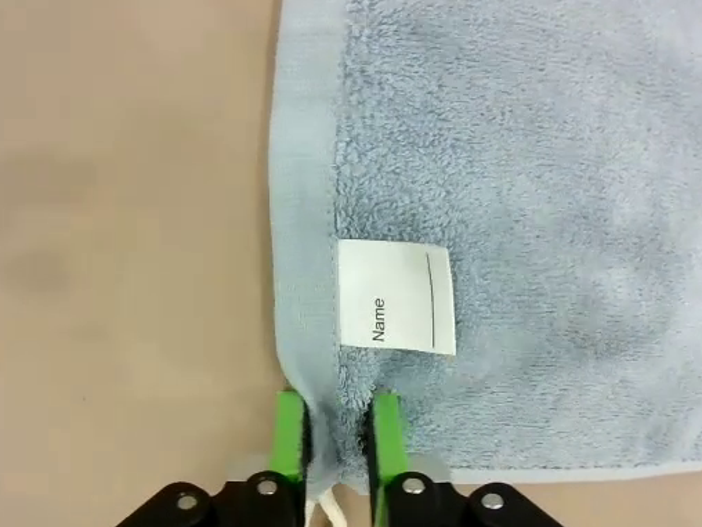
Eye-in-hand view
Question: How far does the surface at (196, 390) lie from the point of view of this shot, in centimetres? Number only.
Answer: 15.0

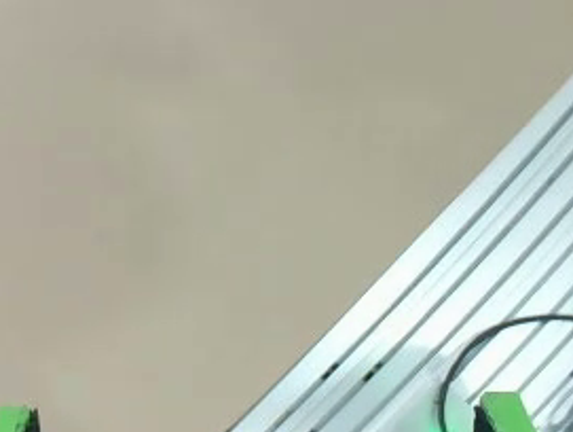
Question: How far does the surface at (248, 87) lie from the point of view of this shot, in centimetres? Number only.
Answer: 55.3

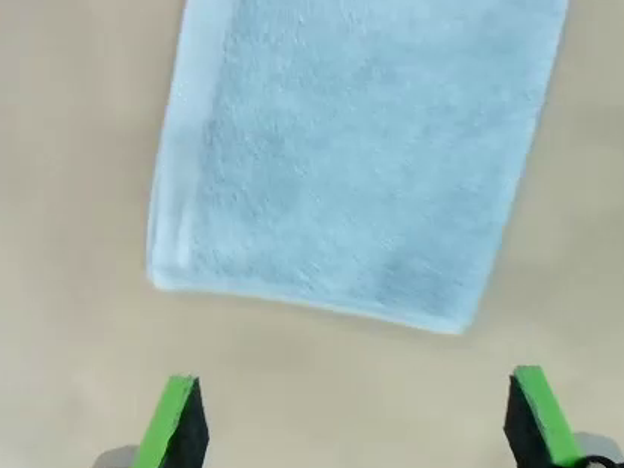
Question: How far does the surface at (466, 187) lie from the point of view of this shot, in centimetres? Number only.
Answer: 27.5

